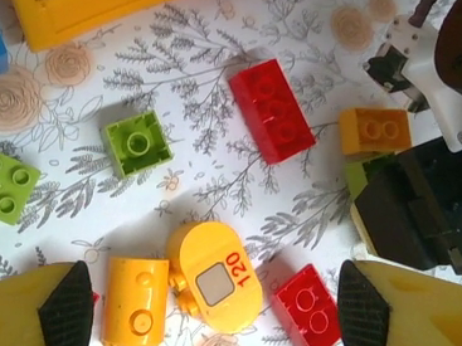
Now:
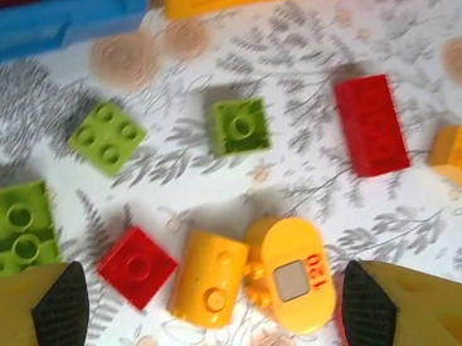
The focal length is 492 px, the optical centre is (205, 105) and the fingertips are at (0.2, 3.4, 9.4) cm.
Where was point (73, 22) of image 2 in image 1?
out of view
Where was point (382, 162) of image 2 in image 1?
[286, 146]
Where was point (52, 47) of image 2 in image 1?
out of view
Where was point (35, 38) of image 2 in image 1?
out of view
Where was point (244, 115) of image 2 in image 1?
[140, 130]
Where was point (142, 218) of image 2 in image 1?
[57, 256]
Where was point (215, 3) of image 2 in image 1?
[83, 24]
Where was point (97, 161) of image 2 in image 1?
out of view
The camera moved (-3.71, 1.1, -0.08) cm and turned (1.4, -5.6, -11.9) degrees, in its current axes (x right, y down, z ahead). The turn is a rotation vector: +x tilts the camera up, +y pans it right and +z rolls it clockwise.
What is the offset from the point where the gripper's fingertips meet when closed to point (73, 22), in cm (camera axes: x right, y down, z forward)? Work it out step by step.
Match in image 1: out of view, so can't triangulate
Estimated depth ~ 23.6 cm
Right of the camera = (x - centre x) * depth / focal length = (73 - 205) * 23.6 / 492 = -6.3 cm
Down from the camera = (y - centre y) * depth / focal length = (22 - 105) * 23.6 / 492 = -4.0 cm
From the fingertips = (right, down, depth) - fingertips = (-6.3, -4.0, 23.6) - (0.2, 3.4, 9.4) = (-6.5, -7.4, 14.2) cm
Between the fingers? no
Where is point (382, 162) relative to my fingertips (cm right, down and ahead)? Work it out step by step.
Match in image 1: (286, 146)
Lens distortion: small
Corrected for the turn = (286, 146) rotated by (-1.4, 5.6, 11.9) degrees = (325, 180)
Disparity in x = 325 - 382 = -57 px
Pixels from centre = 325 - 205 = 120 px
Depth = (focal length * move right - pixels from centre * move ahead) / disparity = (492 * (-3.71) - 120 * (-0.08)) / (-57) = (-1825.32 - (-9.6)) / (-57) = -1815.72 / (-57) = 31.9 cm
Right of the camera = (x - centre x) * depth / focal length = (382 - 205) * 31.9 / 492 = 11.5 cm
Down from the camera = (y - centre y) * depth / focal length = (162 - 105) * 31.9 / 492 = 3.7 cm
From the fingertips = (right, down, depth) - fingertips = (11.5, 3.7, 31.9) - (0.2, 3.4, 9.4) = (11.3, 0.3, 22.5) cm
Between the fingers? no
